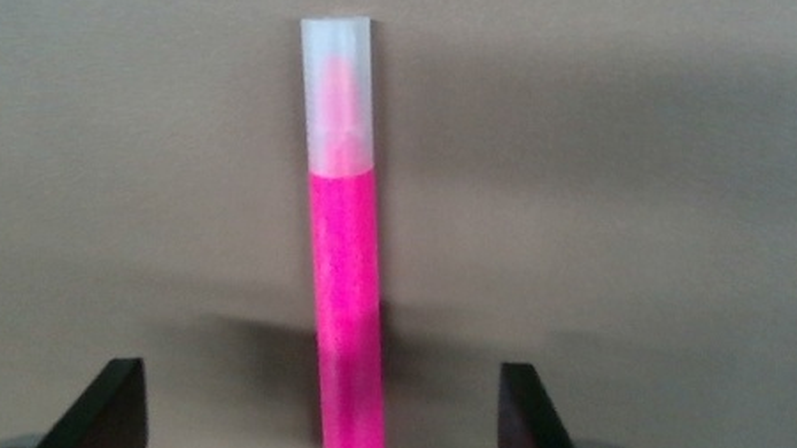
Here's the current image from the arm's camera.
Give me the fingertip distance to the magenta-pink pen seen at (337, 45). (Unit: centimetres) Tell me briefly. About 8 centimetres.
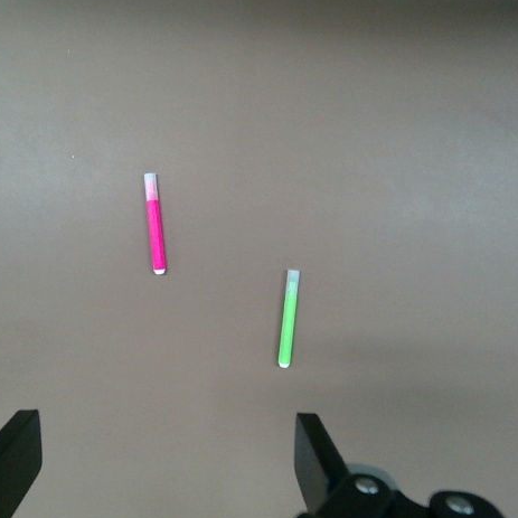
Give me the fingertip distance to the green marker pen seen at (292, 275). (Unit: centimetres) Tell me briefly. About 43 centimetres.
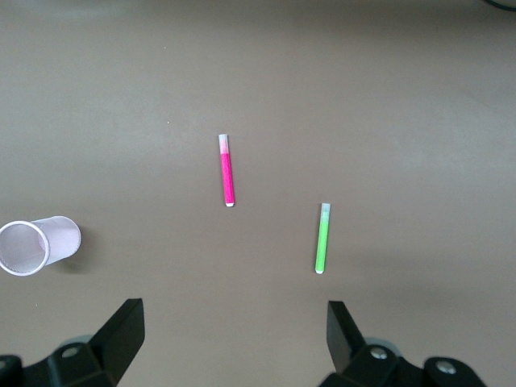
Give me the fingertip distance to the pink pen seen at (222, 137). (Unit: centimetres) Tell me briefly. About 44 centimetres.
